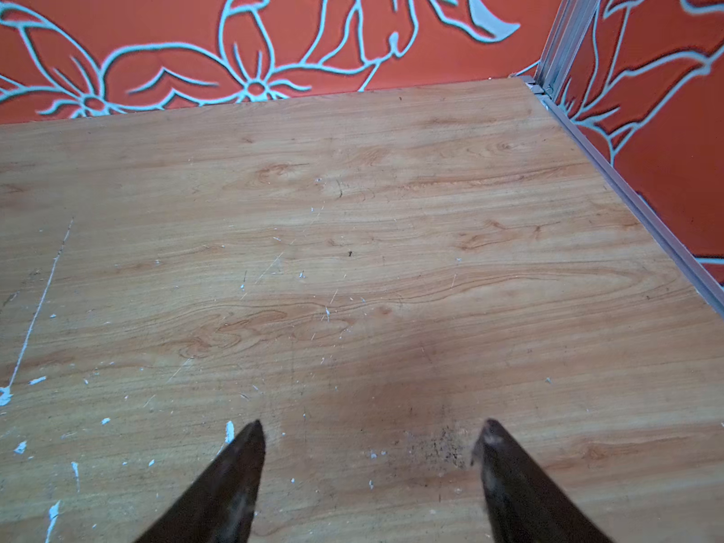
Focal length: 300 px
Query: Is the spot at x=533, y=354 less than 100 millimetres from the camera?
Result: No
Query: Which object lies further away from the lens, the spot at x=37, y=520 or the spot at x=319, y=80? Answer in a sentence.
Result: Of the spot at x=37, y=520 and the spot at x=319, y=80, the one with the larger depth is the spot at x=319, y=80.
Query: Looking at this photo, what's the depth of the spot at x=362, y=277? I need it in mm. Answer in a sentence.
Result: The camera is separated from the spot at x=362, y=277 by 267 millimetres.
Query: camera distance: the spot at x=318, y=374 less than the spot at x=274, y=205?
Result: Yes
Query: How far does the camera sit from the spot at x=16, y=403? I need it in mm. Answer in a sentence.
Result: From the lens, the spot at x=16, y=403 is about 224 millimetres away.
